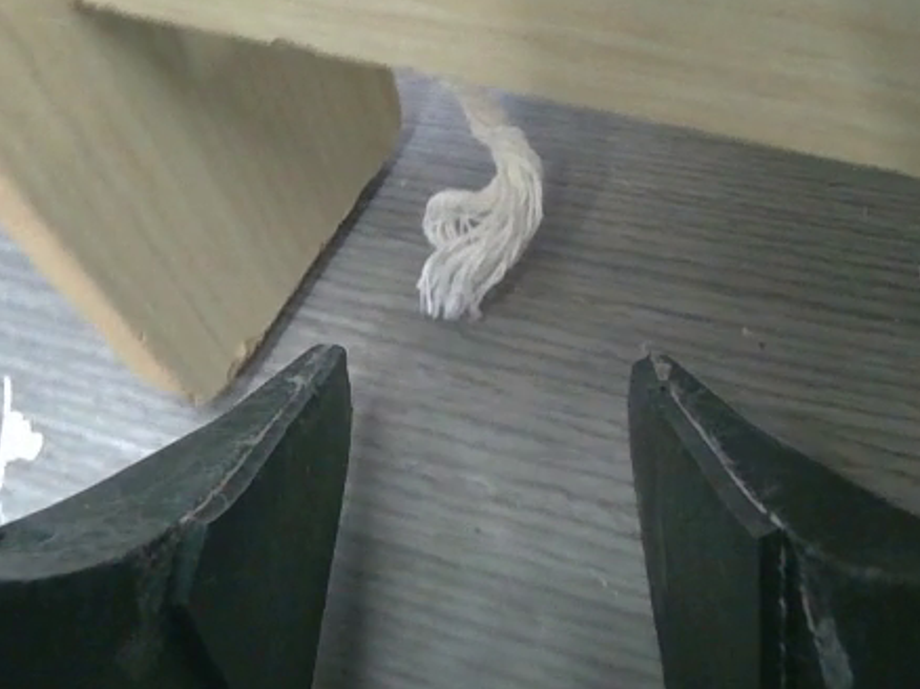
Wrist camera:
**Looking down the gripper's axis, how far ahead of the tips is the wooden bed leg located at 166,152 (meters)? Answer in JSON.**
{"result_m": 0.018}

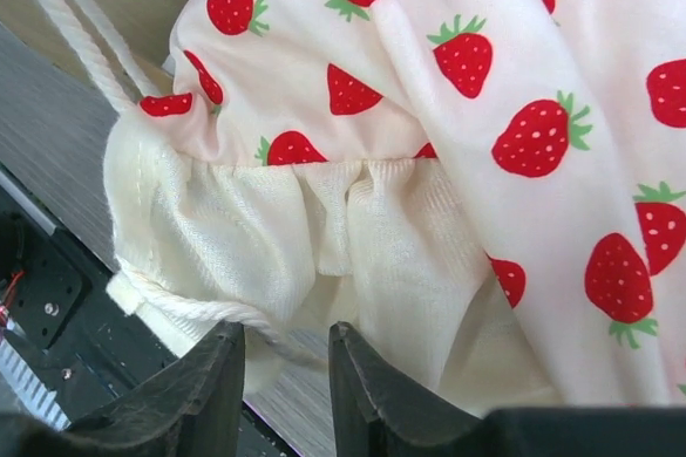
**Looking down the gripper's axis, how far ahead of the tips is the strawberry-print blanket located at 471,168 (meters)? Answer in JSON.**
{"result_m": 0.010}

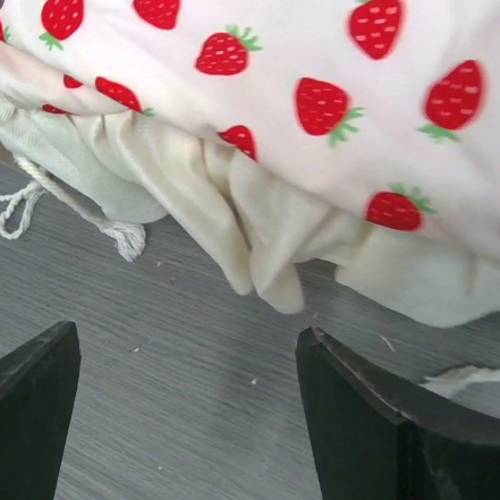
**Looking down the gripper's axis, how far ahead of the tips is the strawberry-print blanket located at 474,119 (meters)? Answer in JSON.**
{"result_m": 0.029}

